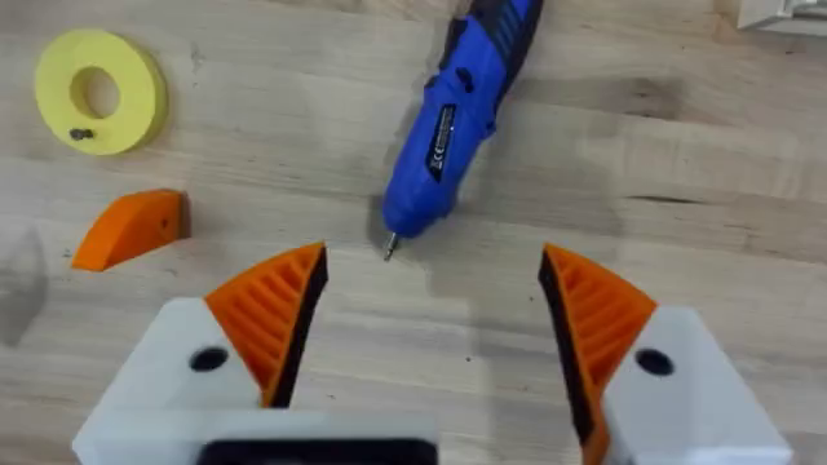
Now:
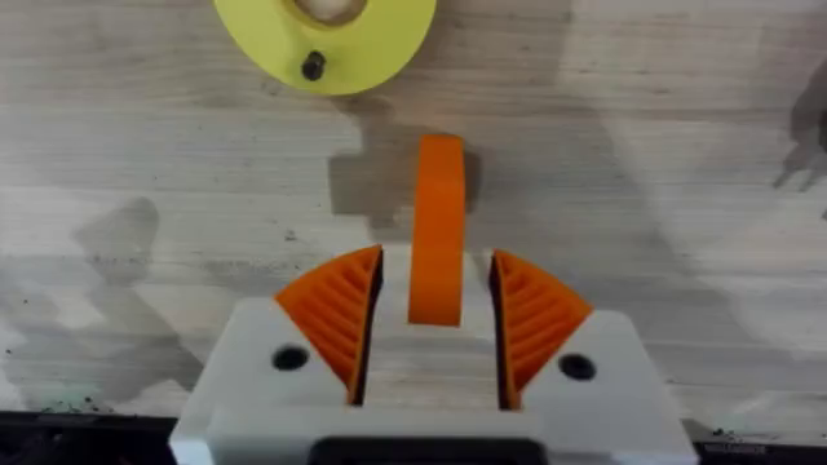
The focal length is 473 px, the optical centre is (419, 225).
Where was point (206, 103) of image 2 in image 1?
[28, 157]
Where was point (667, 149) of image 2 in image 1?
[308, 213]
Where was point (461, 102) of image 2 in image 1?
[182, 172]
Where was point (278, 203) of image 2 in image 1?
[63, 227]
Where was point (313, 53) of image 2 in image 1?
[85, 129]
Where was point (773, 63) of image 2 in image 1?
[357, 166]
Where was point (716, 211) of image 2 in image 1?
[349, 261]
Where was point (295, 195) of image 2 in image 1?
[75, 223]
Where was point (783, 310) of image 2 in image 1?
[416, 348]
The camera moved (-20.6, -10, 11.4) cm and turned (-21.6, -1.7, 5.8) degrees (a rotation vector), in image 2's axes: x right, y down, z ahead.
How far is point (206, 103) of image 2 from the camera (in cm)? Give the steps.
Match in image 1: (28, 157)
Lens distortion: small
With the camera's turn undone = (28, 157) rotated by (21.6, 1.7, -5.8) degrees = (-8, 6)
Shift in x = -8 - 206 = -214 px
Pixels from centre = -8 - 419 = -427 px
Depth = (focal length * move right - pixels from centre * move ahead) / shift = (473 * (-20.6) - (-427) * 11.4) / (-214) = (-9743.8 - (-4867.8)) / (-214) = -4876 / (-214) = 22.8 cm
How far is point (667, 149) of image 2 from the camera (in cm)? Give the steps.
Match in image 1: (308, 213)
Lens distortion: small
With the camera's turn undone = (308, 213) rotated by (21.6, 1.7, -5.8) degrees = (304, 37)
Shift in x = 304 - 667 = -363 px
Pixels from centre = 304 - 419 = -115 px
Depth = (focal length * move right - pixels from centre * move ahead) / shift = (473 * (-20.6) - (-115) * 11.4) / (-363) = (-9743.8 - (-1311)) / (-363) = -8432.8 / (-363) = 23.2 cm
